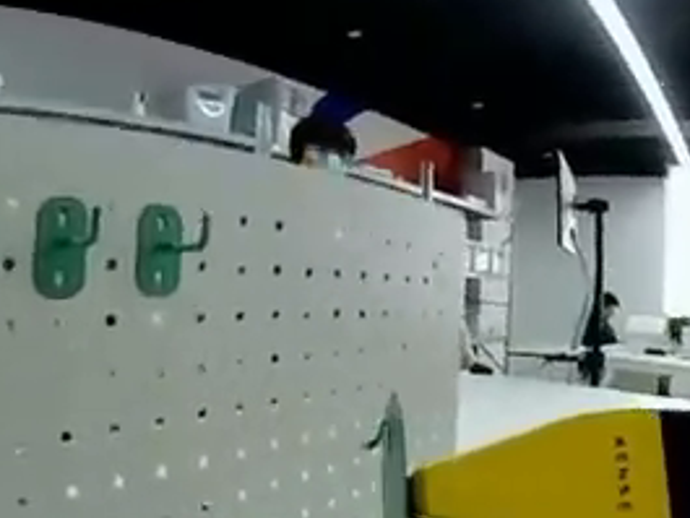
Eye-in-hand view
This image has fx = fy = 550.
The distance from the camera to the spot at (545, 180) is 215.7in.
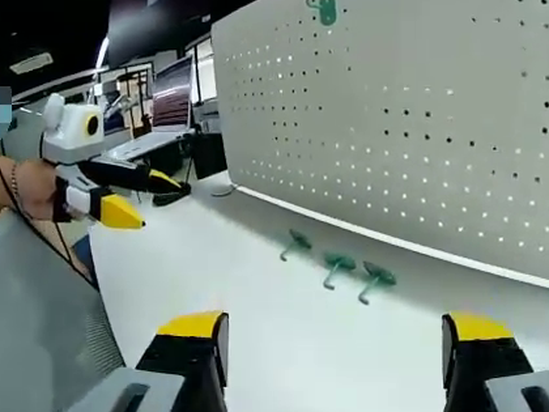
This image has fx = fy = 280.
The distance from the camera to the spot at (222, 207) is 21.7in.
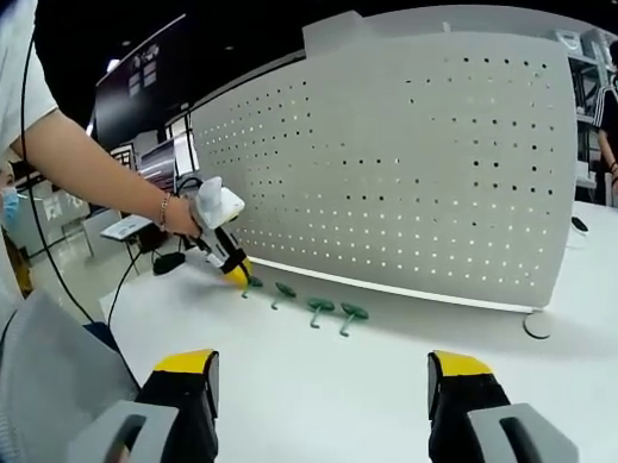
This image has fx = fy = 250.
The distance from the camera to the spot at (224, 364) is 11.1in.
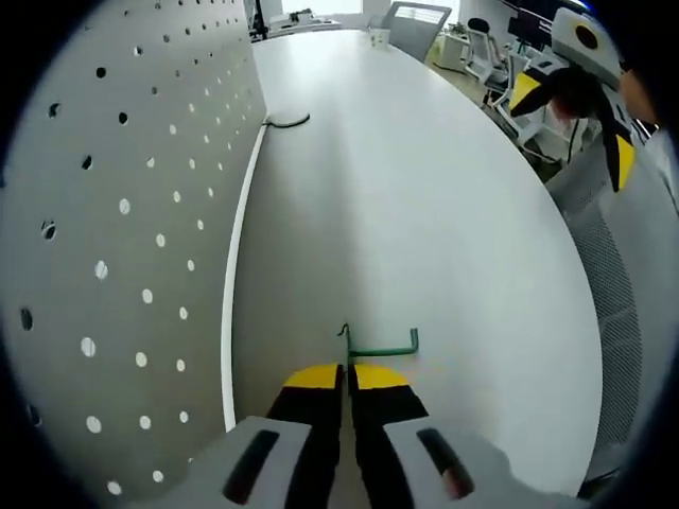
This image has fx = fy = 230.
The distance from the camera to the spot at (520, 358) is 4.5in.
